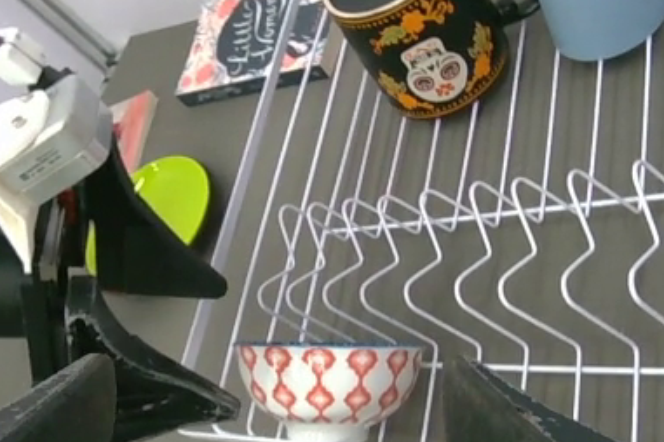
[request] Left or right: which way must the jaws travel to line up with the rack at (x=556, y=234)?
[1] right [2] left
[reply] 1
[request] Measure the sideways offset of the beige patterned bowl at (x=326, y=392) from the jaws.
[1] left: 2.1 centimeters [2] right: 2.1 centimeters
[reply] 2
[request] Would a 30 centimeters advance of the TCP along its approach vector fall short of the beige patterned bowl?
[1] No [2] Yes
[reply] 1
